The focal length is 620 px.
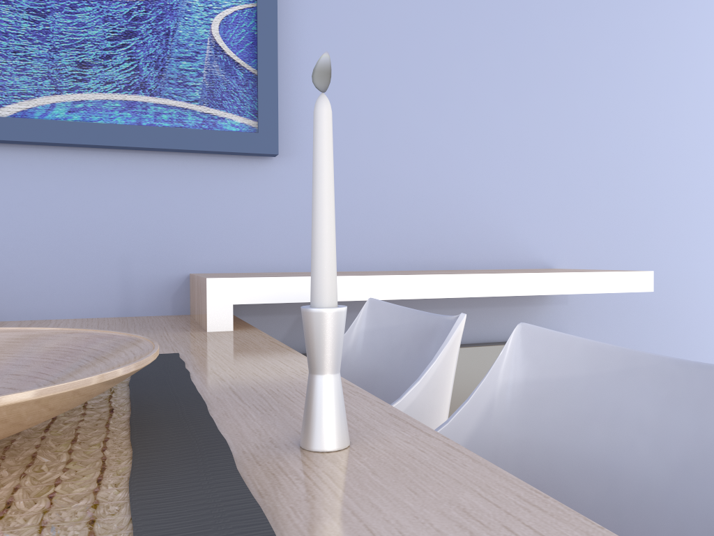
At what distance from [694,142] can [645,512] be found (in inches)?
87.6

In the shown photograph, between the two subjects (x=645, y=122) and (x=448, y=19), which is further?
(x=645, y=122)

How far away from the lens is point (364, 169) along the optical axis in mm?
2014

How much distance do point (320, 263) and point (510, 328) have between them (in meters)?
1.78

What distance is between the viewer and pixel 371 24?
6.61ft

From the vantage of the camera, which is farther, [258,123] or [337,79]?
[337,79]

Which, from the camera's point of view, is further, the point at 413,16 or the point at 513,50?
the point at 513,50

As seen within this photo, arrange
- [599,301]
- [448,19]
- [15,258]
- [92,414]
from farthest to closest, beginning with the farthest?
[599,301] > [448,19] > [15,258] > [92,414]

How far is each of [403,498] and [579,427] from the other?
0.43 meters

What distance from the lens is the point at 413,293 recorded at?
5.16ft

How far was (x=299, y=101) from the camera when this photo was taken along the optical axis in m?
1.94

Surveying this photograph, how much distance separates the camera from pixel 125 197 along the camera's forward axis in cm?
177

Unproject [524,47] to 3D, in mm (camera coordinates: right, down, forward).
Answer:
(600, -789, 2212)

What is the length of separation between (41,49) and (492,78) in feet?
4.65

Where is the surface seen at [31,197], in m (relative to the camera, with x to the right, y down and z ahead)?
(-0.89, -0.19, 1.69)

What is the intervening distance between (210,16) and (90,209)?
647 mm

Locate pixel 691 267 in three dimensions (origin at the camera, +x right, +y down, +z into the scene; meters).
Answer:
(1.35, 0.00, 2.49)

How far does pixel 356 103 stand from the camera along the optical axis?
2001 mm

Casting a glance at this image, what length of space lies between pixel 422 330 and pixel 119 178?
3.35 feet

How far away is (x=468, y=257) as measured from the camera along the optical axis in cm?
215

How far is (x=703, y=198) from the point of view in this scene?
2507mm

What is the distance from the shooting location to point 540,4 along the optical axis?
2.23 m

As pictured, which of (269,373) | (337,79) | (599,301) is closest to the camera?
(269,373)
